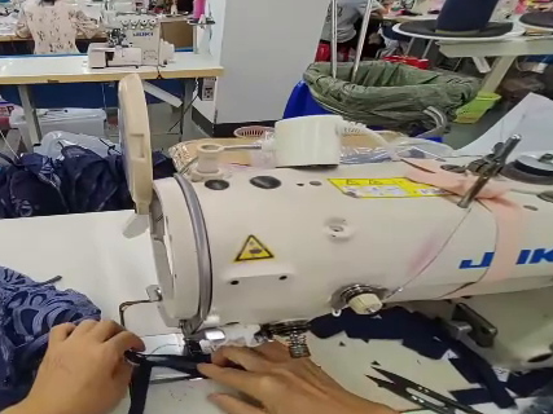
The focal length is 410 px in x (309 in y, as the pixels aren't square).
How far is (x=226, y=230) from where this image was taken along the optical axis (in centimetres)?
21.4

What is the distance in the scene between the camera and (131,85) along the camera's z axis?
24.3 centimetres

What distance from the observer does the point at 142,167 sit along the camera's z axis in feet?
0.783

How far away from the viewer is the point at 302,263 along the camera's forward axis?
0.224m

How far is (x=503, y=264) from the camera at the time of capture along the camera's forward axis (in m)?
0.274

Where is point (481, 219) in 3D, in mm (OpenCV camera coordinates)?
(103, 11, 264)

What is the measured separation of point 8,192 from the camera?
63.4cm

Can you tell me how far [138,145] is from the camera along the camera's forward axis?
0.237 m

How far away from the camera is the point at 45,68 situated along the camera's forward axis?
5.511 ft

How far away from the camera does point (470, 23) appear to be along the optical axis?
0.562 meters

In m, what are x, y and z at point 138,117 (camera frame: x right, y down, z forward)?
(-0.079, -0.070, 0.234)

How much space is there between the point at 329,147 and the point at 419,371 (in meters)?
0.296

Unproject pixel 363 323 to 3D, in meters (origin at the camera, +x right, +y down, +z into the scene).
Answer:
(0.086, 0.163, 0.462)
